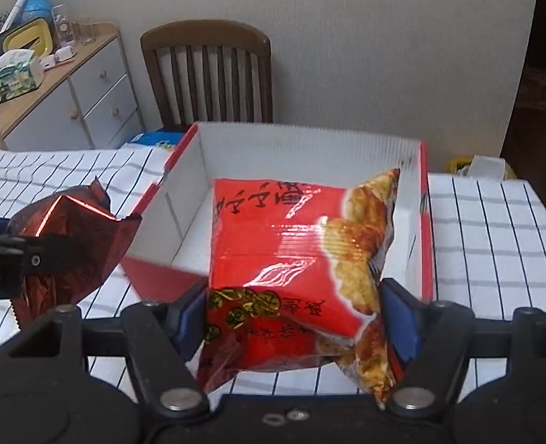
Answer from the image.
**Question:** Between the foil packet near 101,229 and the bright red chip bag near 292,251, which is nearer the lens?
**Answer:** bright red chip bag

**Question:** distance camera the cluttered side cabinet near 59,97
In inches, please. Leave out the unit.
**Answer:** 34.6

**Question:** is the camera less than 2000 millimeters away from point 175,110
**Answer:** yes

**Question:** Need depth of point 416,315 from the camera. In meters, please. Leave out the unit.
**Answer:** 0.095

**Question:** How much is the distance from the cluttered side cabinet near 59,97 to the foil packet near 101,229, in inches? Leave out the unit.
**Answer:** 34.4

